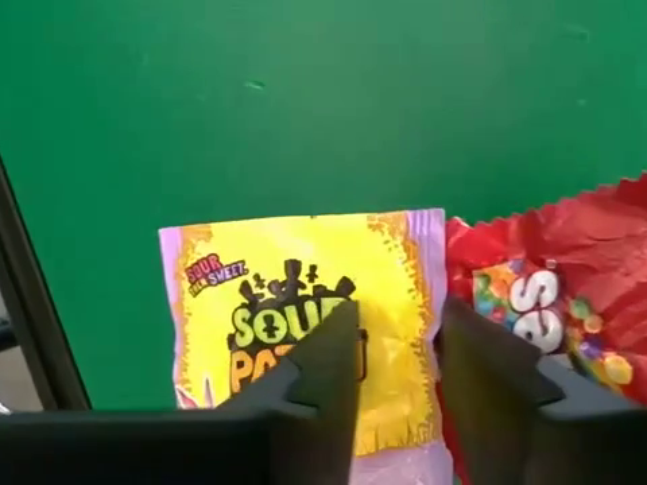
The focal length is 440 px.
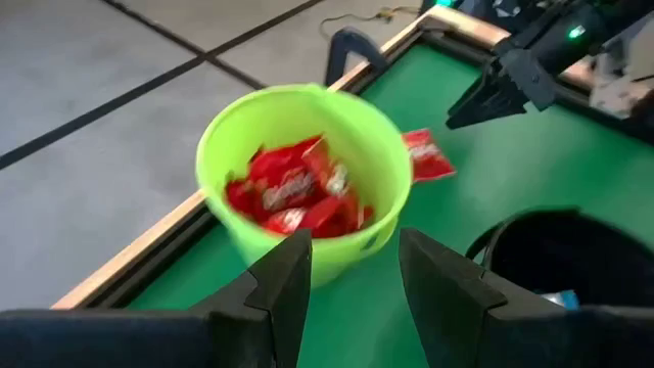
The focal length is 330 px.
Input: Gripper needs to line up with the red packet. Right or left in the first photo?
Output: right
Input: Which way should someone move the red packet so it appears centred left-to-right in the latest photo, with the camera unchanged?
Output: left
